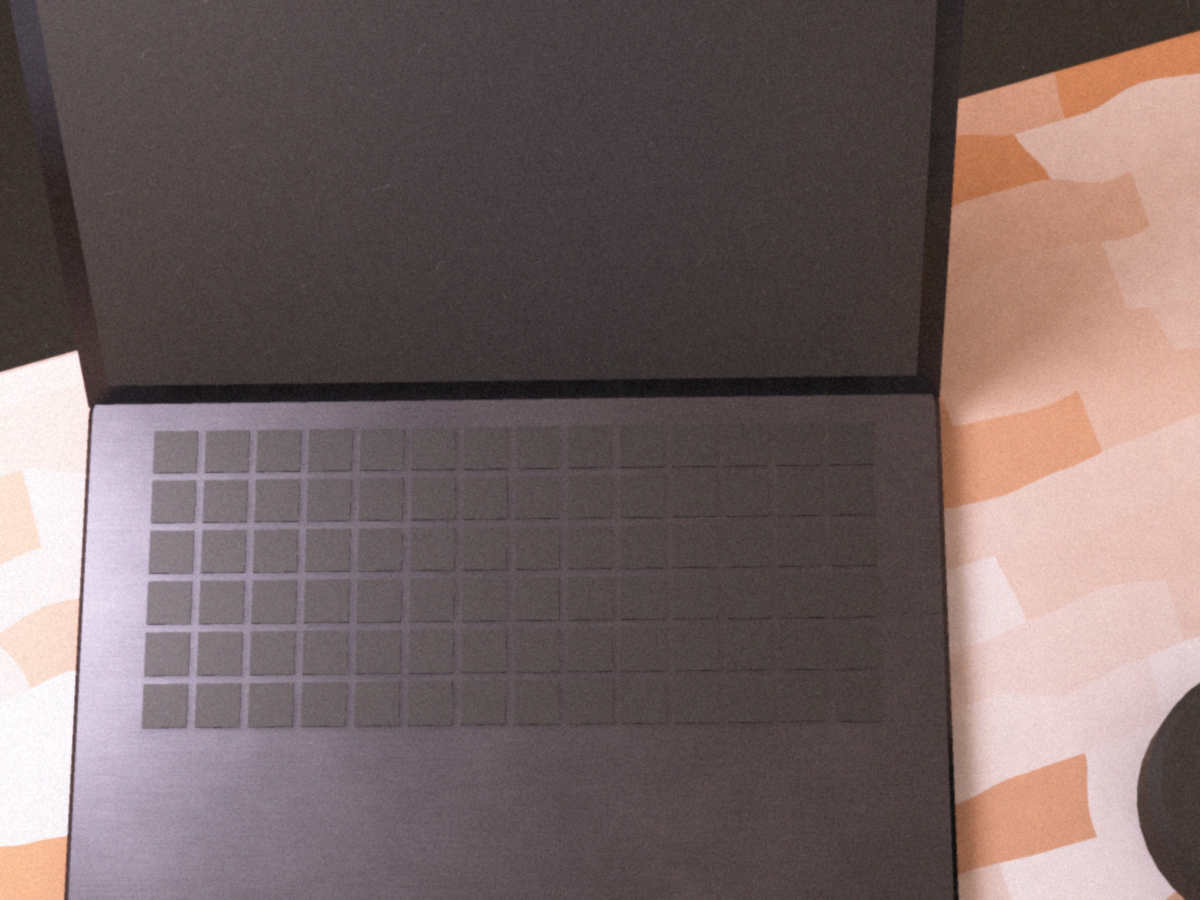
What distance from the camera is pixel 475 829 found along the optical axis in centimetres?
104.7

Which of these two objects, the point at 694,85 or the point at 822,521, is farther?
the point at 822,521

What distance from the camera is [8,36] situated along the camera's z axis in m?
2.080

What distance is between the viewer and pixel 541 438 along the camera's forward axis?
108.8 centimetres

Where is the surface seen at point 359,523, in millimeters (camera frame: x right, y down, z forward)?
(-87, 27, 1081)

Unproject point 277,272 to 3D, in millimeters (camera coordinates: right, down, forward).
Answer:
(-114, -63, 1054)

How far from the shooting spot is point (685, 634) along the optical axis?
1.064m

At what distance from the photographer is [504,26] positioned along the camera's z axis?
38.67 inches

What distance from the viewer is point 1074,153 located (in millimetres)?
1128

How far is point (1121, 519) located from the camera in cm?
108.5

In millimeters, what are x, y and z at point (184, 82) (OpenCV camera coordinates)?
(-140, -123, 999)

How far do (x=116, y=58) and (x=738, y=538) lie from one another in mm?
279

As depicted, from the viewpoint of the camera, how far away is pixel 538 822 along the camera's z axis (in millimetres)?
1047

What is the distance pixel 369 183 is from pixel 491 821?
0.228 meters

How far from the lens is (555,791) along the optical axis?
1.050 m

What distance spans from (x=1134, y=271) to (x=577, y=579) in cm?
24.1

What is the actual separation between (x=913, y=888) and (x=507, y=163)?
288 millimetres

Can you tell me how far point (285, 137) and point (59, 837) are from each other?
264 mm

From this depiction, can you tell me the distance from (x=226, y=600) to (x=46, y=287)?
0.994 metres

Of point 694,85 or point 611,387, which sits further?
point 611,387
